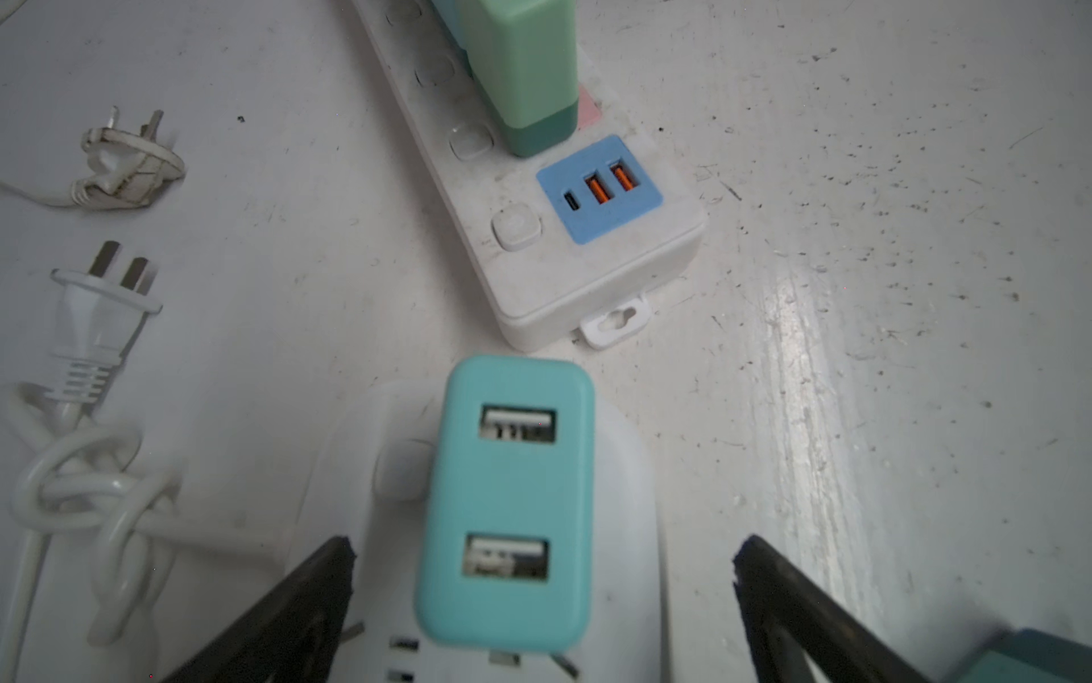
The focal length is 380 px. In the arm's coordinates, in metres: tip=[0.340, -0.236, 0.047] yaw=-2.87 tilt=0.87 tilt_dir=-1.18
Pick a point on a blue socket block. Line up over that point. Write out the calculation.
Blue socket block: at (589, 217)
Going straight down, the gripper lands at: (540, 555)
Error right in the image ≈ 0.017 m
Error up in the image ≈ 0.095 m
Image right, in the arm's axes = (cos(yaw), sin(yaw)) = (cos(-2.87), sin(-2.87)) = (-0.963, -0.268)
Image up, in the arm's axes = (-sin(yaw), cos(yaw)) = (0.268, -0.963)
Move = error right * image right + error up * image up = 0.017 * (-0.963, -0.268) + 0.095 * (0.268, -0.963) = (0.009, -0.096) m
New position = tip + move = (0.340, -0.236) + (0.009, -0.096) = (0.349, -0.332) m
Length of the move = sqrt(0.009^2 + (-0.096)^2) = 0.096 m
Lined up already (within 0.02 m)? 0.096 >= 0.02, so no
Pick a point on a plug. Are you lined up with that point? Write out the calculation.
Plug: at (104, 309)
Going straight down, the gripper lands at: (540, 555)
Error right in the image ≈ -0.173 m
Error up in the image ≈ 0.077 m
Image right, in the arm's axes = (cos(yaw), sin(yaw)) = (cos(-2.87), sin(-2.87)) = (-0.963, -0.268)
Image up, in the arm's axes = (-sin(yaw), cos(yaw)) = (0.268, -0.963)
Move = error right * image right + error up * image up = -0.173 * (-0.963, -0.268) + 0.077 * (0.268, -0.963) = (0.187, -0.028) m
New position = tip + move = (0.340, -0.236) + (0.187, -0.028) = (0.527, -0.264) m
Length of the move = sqrt(0.187^2 + (-0.028)^2) = 0.189 m
Lined up (within 0.02 m)? 0.189 >= 0.02, so no
